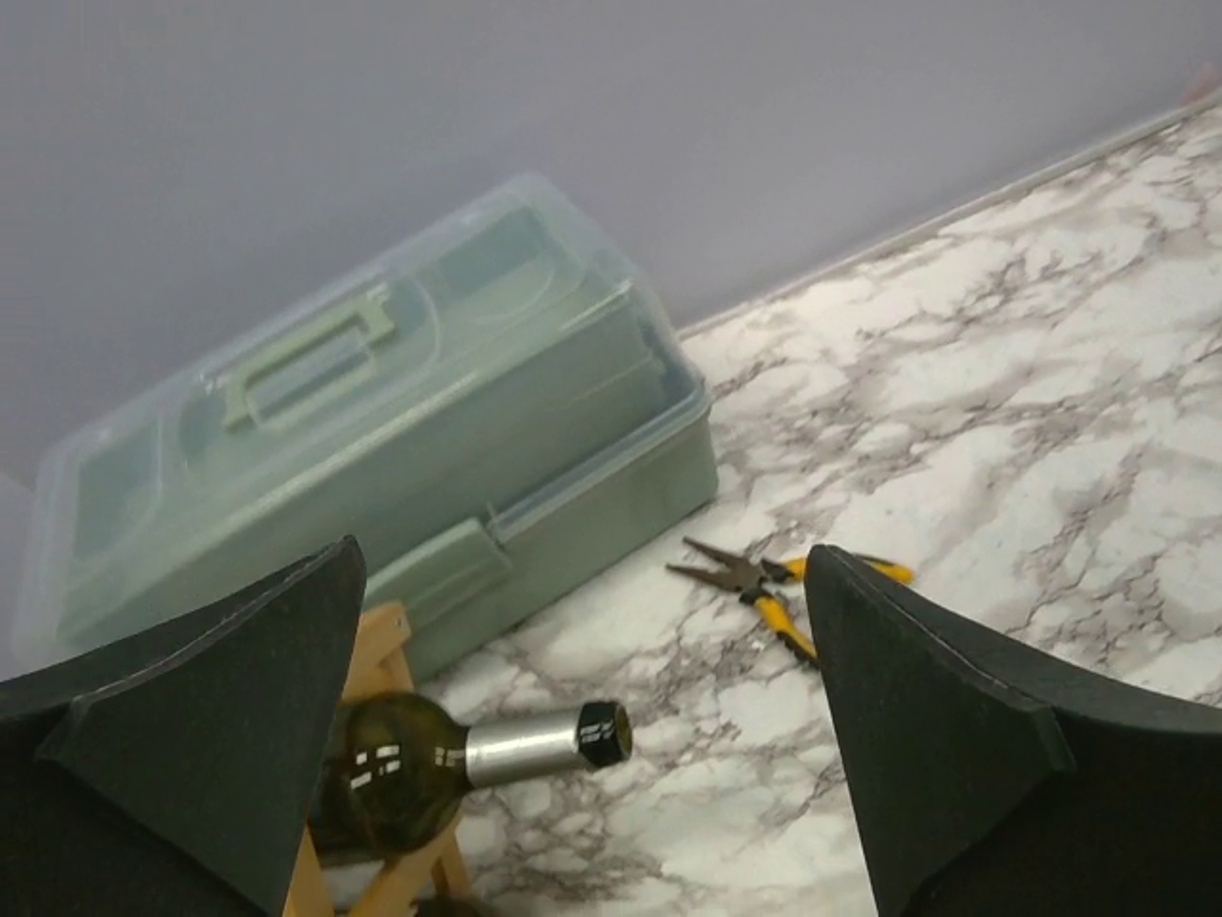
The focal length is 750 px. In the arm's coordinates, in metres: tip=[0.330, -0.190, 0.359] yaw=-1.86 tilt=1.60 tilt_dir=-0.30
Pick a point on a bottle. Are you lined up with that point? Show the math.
Bottle: at (401, 774)
Spot straight below the gripper: (797, 910)
Offset right in the image ≈ -0.146 m
Offset up in the image ≈ 0.031 m
Image right, in the arm's axes = (cos(yaw), sin(yaw)) = (cos(-1.86), sin(-1.86)) = (-0.285, -0.958)
Image up, in the arm's axes = (-sin(yaw), cos(yaw)) = (0.958, -0.285)
Move = offset right × image right + offset up × image up = -0.146 × (-0.285, -0.958) + 0.031 × (0.958, -0.285) = (0.071, 0.131) m
Goal = tip + move = (0.330, -0.190) + (0.071, 0.131) = (0.401, -0.059) m
Length of the move = √(0.071² + 0.131²) = 0.149 m
Lined up (within 0.02 m)? 0.149 ≥ 0.02, so no
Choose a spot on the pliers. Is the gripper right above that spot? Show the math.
Pliers: at (749, 577)
Spot straight below the gripper: (797, 910)
Offset right in the image ≈ 0.000 m
Offset up in the image ≈ 0.196 m
Image right, in the arm's axes = (cos(yaw), sin(yaw)) = (cos(-1.86), sin(-1.86)) = (-0.285, -0.958)
Image up, in the arm's axes = (-sin(yaw), cos(yaw)) = (0.958, -0.285)
Move = offset right × image right + offset up × image up = 0.000 × (-0.285, -0.958) + 0.196 × (0.958, -0.285) = (0.188, -0.056) m
Goal = tip + move = (0.330, -0.190) + (0.188, -0.056) = (0.518, -0.246) m
Length of the move = √(0.188² + (-0.056)²) = 0.196 m
Lined up (within 0.02 m)? 0.196 ≥ 0.02, so no
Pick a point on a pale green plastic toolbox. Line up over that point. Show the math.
Pale green plastic toolbox: at (482, 409)
Spot straight below the gripper: (797, 910)
Offset right in the image ≈ -0.119 m
Offset up in the image ≈ 0.223 m
Image right, in the arm's axes = (cos(yaw), sin(yaw)) = (cos(-1.86), sin(-1.86)) = (-0.285, -0.958)
Image up, in the arm's axes = (-sin(yaw), cos(yaw)) = (0.958, -0.285)
Move = offset right × image right + offset up × image up = -0.119 × (-0.285, -0.958) + 0.223 × (0.958, -0.285) = (0.248, 0.050) m
Goal = tip + move = (0.330, -0.190) + (0.248, 0.050) = (0.578, -0.140) m
Length of the move = √(0.248² + 0.050²) = 0.253 m
Already lined up (within 0.02 m)? 0.253 ≥ 0.02, so no
